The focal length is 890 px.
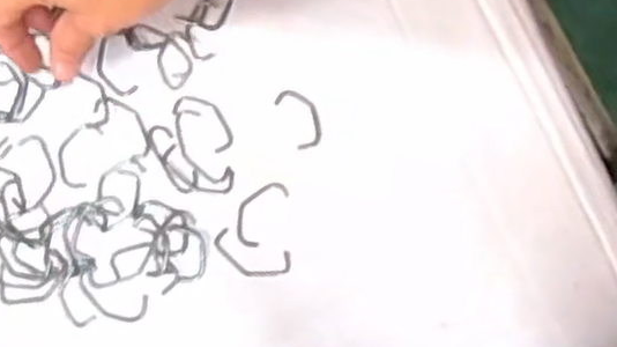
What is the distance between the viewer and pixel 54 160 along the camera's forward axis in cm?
44.1

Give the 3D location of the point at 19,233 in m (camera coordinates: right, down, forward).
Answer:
(-0.145, 0.030, 0.433)

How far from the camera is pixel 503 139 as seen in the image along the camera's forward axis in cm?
46.4

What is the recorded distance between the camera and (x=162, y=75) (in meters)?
0.46

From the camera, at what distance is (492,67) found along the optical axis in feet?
1.54

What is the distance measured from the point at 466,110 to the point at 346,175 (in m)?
0.07

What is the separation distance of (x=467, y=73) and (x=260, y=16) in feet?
0.36

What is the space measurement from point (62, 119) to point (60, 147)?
15mm

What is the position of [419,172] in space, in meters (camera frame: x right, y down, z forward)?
(0.056, 0.000, 0.460)

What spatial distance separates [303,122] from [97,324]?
145 millimetres

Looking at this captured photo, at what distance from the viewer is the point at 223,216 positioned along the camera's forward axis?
0.44 m

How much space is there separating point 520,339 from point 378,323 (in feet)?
0.23

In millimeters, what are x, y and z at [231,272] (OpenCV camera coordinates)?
(-38, 49, 438)

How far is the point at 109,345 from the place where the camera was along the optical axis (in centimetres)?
42.7

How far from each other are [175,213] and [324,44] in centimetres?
11.8

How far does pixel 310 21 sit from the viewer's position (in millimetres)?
470

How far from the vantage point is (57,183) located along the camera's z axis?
1.439 ft

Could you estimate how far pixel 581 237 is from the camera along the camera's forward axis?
0.45 metres
